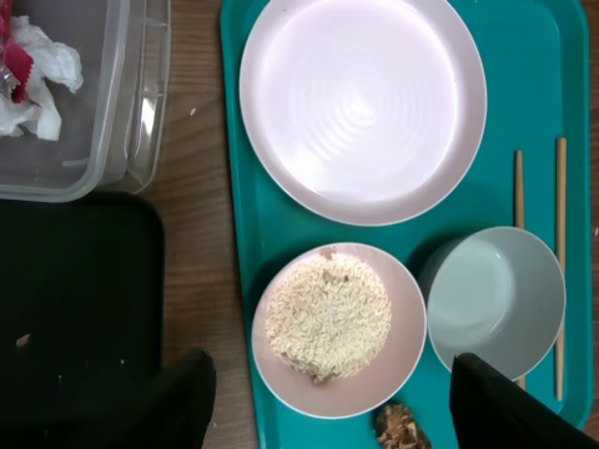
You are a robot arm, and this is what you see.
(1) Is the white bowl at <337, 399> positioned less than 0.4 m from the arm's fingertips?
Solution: Yes.
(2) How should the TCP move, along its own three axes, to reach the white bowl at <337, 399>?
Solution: 0.003 m to the right, 0.166 m down, 0.134 m forward.
